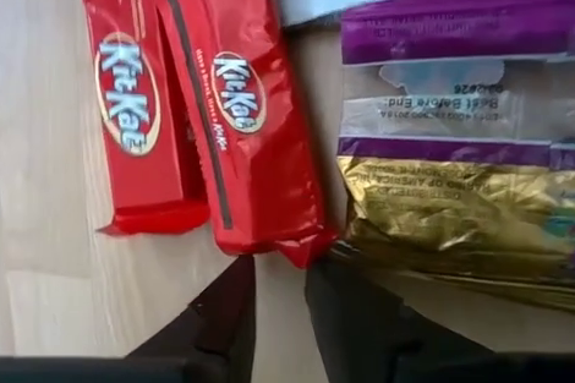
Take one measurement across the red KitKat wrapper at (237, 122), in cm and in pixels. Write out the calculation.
Real size ≈ 2.8 cm
Opposite edges: (195, 133), (300, 107)
Size in the image = sqrt((300 - 195)^2 + (133 - 107)^2) = 108 px
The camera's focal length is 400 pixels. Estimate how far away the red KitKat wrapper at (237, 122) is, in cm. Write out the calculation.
Depth = focal length * real size / size in the image = 400 * 2.8 / 108 = 10.4 cm
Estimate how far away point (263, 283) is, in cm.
11.8
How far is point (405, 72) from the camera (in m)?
0.085
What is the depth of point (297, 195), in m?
0.098
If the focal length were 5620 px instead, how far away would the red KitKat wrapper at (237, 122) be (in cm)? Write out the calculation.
Depth = focal length * real size / size in the image = 5620 * 2.8 / 108 = 145.7 cm
